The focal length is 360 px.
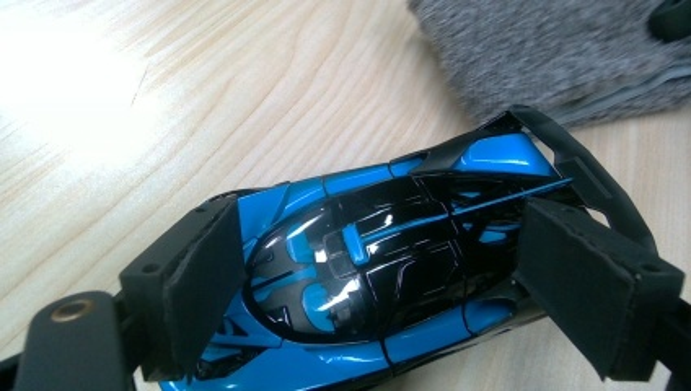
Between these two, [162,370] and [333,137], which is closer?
[162,370]

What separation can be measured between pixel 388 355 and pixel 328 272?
2.3 centimetres

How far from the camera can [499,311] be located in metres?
0.085

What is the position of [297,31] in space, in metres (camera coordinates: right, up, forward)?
(-0.027, 0.091, 0.196)

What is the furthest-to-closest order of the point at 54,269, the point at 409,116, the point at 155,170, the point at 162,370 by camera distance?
the point at 409,116 > the point at 155,170 > the point at 54,269 > the point at 162,370

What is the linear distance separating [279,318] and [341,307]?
0.015 meters

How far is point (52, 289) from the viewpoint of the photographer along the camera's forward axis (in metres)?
0.115

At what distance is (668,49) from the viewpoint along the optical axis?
0.533ft

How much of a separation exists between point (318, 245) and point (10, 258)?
0.112 metres

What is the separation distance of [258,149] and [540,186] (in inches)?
4.23

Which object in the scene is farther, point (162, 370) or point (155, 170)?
point (155, 170)

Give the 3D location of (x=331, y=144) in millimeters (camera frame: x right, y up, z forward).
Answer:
(-6, 23, 156)

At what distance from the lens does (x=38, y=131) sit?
148 mm

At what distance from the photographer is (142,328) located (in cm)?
6.1

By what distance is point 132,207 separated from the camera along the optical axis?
0.133 m

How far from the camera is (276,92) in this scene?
0.170 m

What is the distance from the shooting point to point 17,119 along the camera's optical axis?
150 millimetres

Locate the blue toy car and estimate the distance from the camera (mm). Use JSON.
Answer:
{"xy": [383, 269], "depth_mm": 81}
